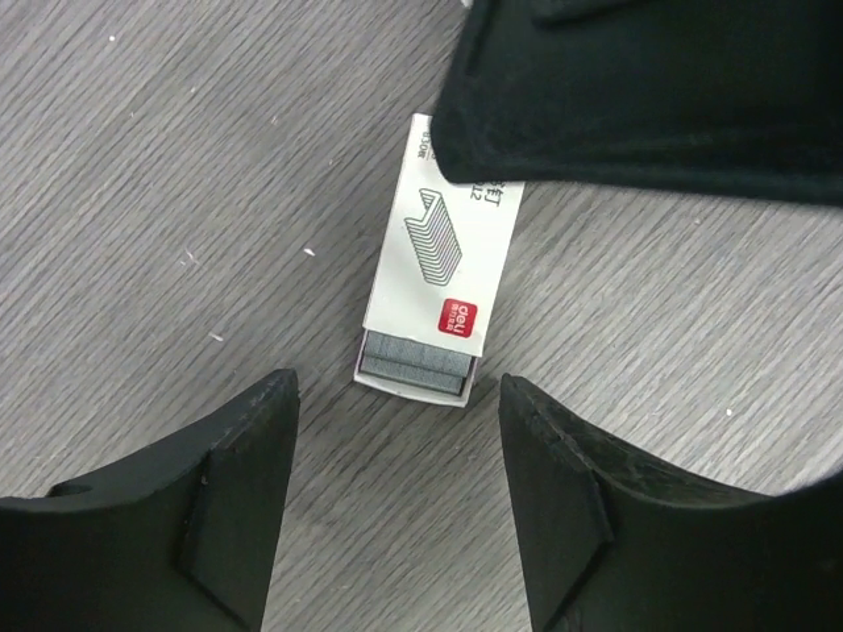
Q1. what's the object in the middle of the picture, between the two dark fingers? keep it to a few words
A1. a small box of staples

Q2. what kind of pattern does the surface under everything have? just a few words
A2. grey streaky wood grain

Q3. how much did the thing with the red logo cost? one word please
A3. unknown

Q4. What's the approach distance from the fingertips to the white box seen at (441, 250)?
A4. Roughly 2.1 cm.

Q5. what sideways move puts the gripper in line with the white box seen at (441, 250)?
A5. 1.2 cm to the right.

